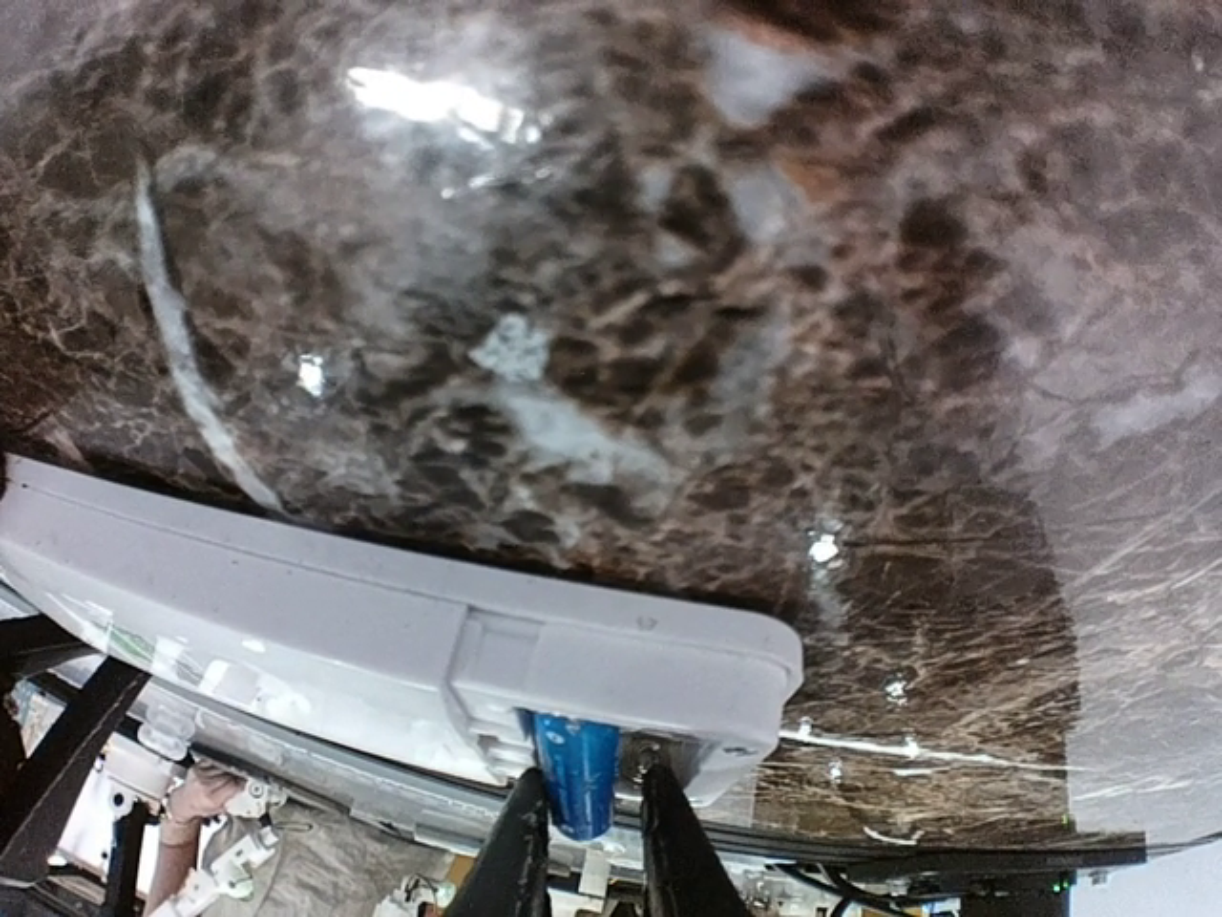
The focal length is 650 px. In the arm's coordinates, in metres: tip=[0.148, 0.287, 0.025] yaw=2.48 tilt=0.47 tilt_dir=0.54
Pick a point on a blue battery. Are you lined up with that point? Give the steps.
Blue battery: pixel (579, 753)
Where the gripper would land: (611, 709)
Gap right in the image ≈ -0.002 m
Gap up in the image ≈ 0.027 m (as if seen from straight overhead; perspective puts the point's pixel below the landing spot)
Image right, in the arm's axes = (cos(yaw), sin(yaw)) = (cos(2.48), sin(2.48)) = (-0.789, 0.614)
Image up, in the arm's axes = (-sin(yaw), cos(yaw)) = (-0.614, -0.789)
Move = gap right * image right + gap up * image up = -0.002 * (-0.789, 0.614) + 0.027 * (-0.614, -0.789) = (-0.015, -0.023) m
New position = tip + move = (0.148, 0.287) + (-0.015, -0.023) = (0.133, 0.264) m
Distance to move = sqrt((-0.015)^2 + (-0.023)^2) = 0.027 m
Lined up (within 0.02 m)? 0.027 >= 0.02, so no
